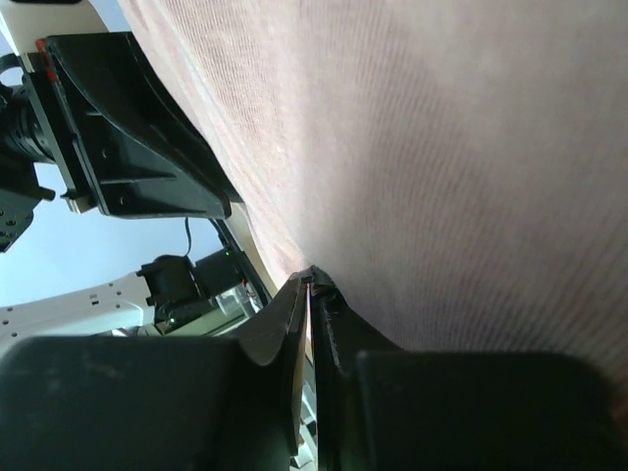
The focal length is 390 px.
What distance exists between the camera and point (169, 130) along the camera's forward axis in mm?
229

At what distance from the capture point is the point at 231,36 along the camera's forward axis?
117 mm

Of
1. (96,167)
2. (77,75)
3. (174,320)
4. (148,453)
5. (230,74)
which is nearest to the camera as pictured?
(148,453)

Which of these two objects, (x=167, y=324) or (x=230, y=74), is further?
(x=167, y=324)

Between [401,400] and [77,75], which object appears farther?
[77,75]

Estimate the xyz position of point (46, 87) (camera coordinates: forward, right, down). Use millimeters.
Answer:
(211, -149, -82)

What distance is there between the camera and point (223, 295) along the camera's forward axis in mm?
582

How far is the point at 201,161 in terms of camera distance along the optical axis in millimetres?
228

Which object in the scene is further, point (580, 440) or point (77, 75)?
point (77, 75)

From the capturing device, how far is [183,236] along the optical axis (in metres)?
0.897

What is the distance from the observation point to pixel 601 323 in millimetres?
61

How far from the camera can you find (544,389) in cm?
3.2

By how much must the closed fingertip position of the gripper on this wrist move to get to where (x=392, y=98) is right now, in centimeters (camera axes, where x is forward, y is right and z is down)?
(-6.8, 1.9, -4.7)

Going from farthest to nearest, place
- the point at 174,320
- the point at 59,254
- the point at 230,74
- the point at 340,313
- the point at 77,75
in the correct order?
the point at 59,254 → the point at 174,320 → the point at 77,75 → the point at 230,74 → the point at 340,313

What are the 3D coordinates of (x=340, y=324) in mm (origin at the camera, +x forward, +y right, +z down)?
(94, 6, 22)

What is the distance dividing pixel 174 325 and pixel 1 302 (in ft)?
1.417

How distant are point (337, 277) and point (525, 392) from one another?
0.308 ft

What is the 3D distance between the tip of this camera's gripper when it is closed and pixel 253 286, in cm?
43.1

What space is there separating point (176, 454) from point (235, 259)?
568mm

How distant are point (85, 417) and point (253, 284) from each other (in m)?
0.541

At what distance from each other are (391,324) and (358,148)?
49mm

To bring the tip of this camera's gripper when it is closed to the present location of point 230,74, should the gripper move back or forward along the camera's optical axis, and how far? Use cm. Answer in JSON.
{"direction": "back", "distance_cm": 2.0}

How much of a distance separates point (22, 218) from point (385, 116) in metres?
0.320

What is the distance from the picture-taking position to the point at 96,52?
20.9 cm

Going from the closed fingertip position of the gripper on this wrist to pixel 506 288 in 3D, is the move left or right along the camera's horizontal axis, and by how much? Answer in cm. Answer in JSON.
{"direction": "right", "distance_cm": 4.0}

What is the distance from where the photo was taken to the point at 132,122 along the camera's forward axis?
21.1 cm

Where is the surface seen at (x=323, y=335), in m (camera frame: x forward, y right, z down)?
(0.101, 0.002, 0.026)
